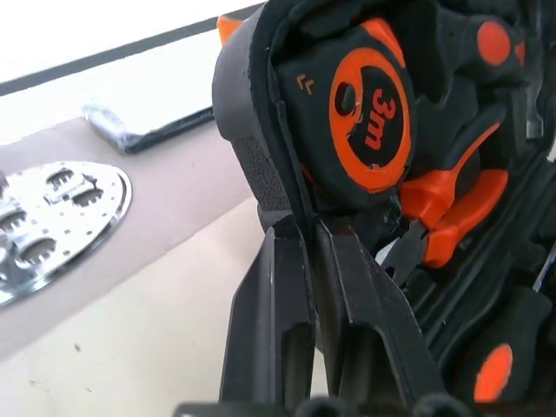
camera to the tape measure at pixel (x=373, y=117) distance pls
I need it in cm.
10.8 cm
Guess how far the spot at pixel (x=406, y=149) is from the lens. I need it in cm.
12.1 cm
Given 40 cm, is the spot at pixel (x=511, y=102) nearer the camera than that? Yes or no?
yes
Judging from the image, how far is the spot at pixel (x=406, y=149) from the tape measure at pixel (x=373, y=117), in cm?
2.1 cm
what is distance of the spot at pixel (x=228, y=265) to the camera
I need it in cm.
22.0 cm
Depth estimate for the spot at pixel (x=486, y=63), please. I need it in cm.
15.0 cm
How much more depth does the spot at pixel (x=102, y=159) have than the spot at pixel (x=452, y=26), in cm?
22.8 cm
